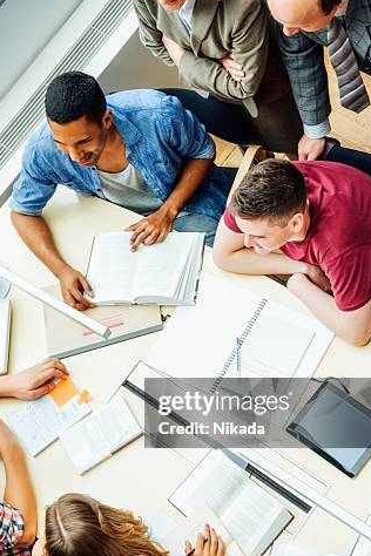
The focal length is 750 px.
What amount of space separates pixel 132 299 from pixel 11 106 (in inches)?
43.9

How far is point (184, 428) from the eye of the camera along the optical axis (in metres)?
2.12

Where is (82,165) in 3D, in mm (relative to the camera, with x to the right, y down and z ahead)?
(-323, -352, 2377)

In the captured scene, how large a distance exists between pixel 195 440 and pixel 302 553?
420mm

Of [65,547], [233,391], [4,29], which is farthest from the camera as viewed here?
[4,29]

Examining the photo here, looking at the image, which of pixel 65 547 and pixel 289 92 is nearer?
pixel 65 547

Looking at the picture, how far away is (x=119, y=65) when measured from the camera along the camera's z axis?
10.0ft

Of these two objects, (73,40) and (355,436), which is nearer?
(355,436)

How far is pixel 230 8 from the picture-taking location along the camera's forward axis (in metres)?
2.11

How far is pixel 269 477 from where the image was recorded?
201cm

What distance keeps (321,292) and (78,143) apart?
830 mm

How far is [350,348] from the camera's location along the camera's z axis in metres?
2.10

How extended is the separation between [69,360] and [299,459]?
0.75m

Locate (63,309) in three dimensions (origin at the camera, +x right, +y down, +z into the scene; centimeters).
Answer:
(-28, 7, 176)

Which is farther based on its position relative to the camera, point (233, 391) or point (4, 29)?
point (4, 29)

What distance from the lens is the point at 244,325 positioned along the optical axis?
219cm

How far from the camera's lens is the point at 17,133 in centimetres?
293

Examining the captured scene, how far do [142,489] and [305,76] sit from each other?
4.33ft

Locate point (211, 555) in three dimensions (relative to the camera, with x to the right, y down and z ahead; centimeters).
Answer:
(7, 71, 191)

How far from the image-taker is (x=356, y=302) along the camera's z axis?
6.71ft

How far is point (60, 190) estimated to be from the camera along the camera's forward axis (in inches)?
102

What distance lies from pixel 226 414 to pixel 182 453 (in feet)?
0.53

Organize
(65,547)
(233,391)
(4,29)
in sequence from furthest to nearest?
(4,29)
(233,391)
(65,547)
